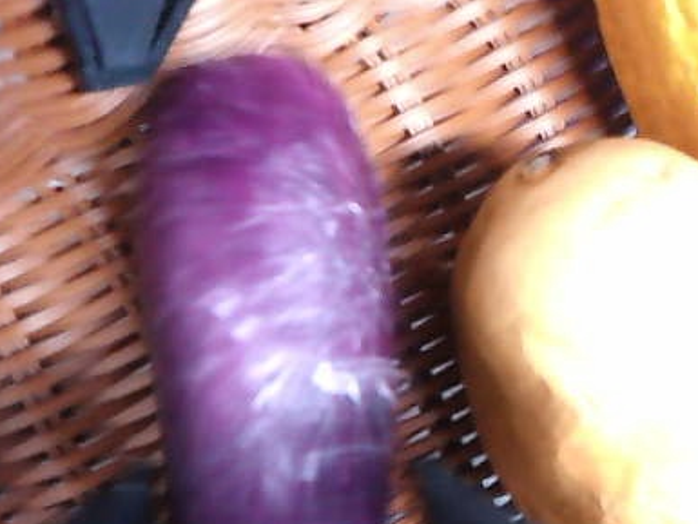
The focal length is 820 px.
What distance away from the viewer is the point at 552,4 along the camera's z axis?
0.172 m

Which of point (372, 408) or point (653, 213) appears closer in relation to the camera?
point (372, 408)

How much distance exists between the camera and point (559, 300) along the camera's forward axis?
0.422 ft

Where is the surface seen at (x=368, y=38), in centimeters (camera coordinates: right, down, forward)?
(0.4, -4.3, 16.5)

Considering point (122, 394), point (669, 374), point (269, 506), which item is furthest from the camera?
point (122, 394)

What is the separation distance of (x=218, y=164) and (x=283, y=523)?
0.046m

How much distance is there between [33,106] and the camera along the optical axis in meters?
0.135

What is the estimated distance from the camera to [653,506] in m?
0.123

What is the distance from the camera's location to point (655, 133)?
0.528 ft

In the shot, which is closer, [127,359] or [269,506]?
[269,506]

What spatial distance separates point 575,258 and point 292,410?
54 mm

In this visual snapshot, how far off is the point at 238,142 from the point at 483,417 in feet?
0.224

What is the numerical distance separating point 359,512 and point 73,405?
0.071 metres

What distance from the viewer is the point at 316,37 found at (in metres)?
0.157

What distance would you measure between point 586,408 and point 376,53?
0.264 ft

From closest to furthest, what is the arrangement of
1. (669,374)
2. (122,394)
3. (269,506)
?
(269,506)
(669,374)
(122,394)

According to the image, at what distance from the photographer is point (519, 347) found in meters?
0.132

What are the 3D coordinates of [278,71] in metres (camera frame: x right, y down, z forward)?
(-0.010, -0.027, 0.117)

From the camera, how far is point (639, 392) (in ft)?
0.407

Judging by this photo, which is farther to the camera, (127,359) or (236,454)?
(127,359)

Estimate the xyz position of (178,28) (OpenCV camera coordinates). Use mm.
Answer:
(-27, -37, 130)

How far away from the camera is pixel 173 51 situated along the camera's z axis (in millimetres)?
138
